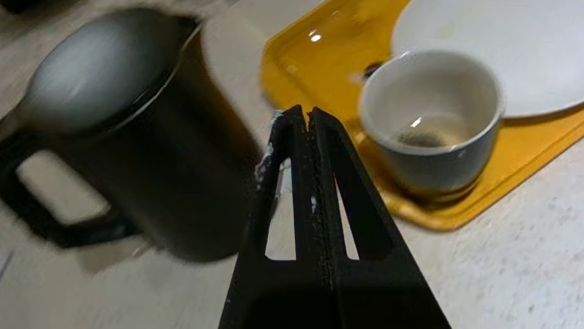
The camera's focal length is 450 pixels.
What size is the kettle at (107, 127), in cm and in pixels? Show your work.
Real size ~ 18.3 cm
Edge pixels: (3, 117), (256, 143)
Size in the image = sqrt((256 - 3)**2 + (143 - 117)**2) = 254 px
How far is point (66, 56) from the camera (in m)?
0.313
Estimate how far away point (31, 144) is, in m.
0.295
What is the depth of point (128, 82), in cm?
28.1
